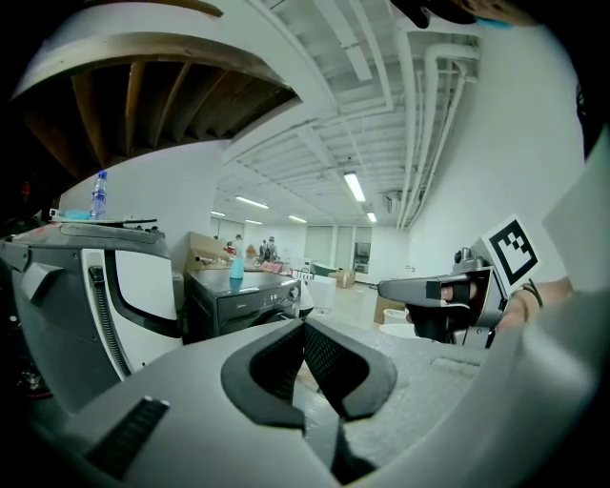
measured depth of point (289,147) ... 204.5 cm
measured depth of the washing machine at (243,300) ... 58.0 cm
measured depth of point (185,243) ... 148.8 cm
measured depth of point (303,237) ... 581.6 cm
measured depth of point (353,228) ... 543.2 cm
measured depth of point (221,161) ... 178.0 cm
